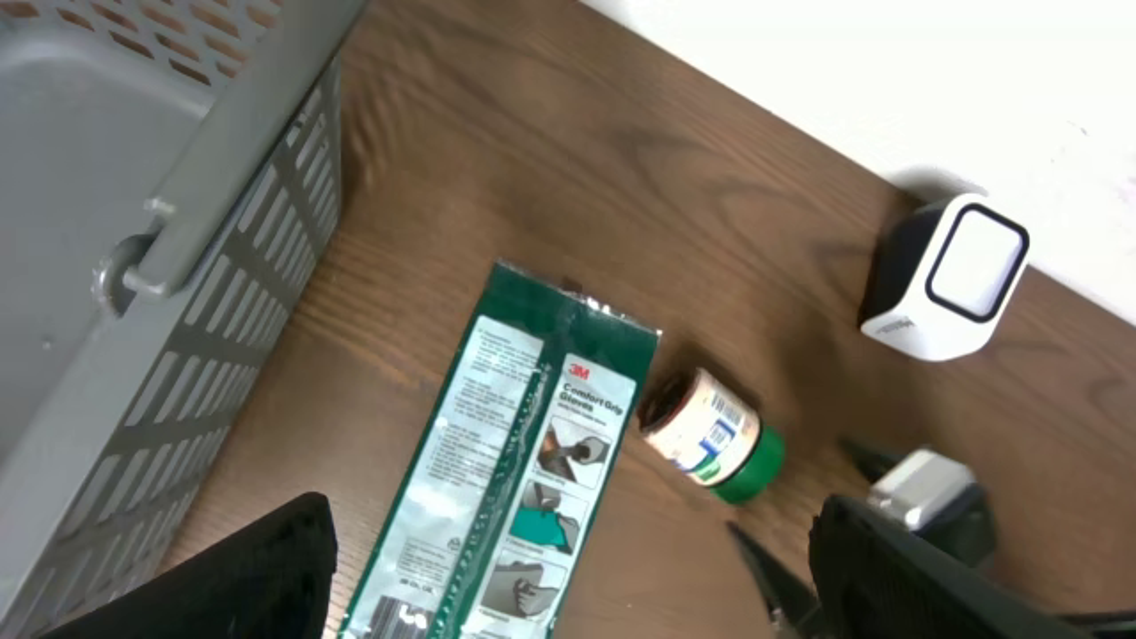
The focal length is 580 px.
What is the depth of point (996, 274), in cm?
46.3
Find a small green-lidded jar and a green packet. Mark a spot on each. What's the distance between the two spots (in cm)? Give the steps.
Small green-lidded jar: pixel (703, 428), depth ≈ 38.8 cm
Green packet: pixel (490, 517), depth ≈ 39.5 cm
Difference across the image ≈ 15.7 cm
Depth difference = 39.5 − 38.8 = 0.7 cm
Distance = √(difference across the image² + depth difference²) = √(15.7² + 0.7²) = 15.7 cm
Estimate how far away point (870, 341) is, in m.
0.51
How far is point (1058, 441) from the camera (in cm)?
54.9
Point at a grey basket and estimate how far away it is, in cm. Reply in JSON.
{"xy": [171, 94], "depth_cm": 37.3}
